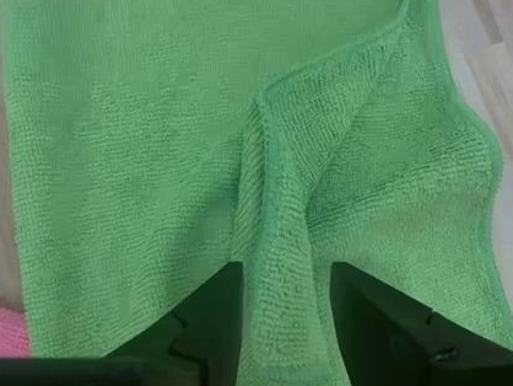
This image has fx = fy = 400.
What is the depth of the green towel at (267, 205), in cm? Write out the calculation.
True size ~ 20.4 cm
Endpoints: (14, 205), (492, 205)
Size in pixels = 492 - 14 = 478 px
Distance from the camera = focal length * true size / size in pixels = 400 * 20.4 / 478 = 17.1 cm
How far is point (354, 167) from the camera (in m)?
0.177
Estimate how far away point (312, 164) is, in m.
0.166
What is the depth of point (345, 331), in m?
0.093
